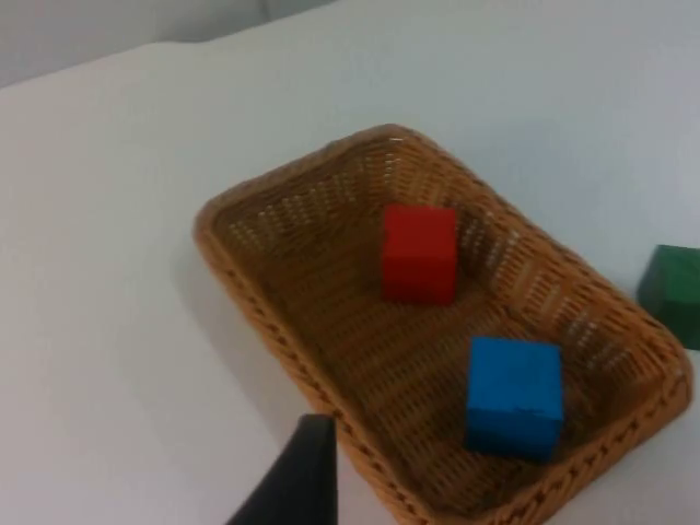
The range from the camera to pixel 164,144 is 609mm.
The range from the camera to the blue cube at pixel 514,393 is 374mm.
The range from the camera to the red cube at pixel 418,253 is 444mm.
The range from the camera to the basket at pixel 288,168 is 496mm.
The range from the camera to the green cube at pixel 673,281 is 440mm.
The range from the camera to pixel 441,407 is 428mm.
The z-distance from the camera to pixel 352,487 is 91mm.
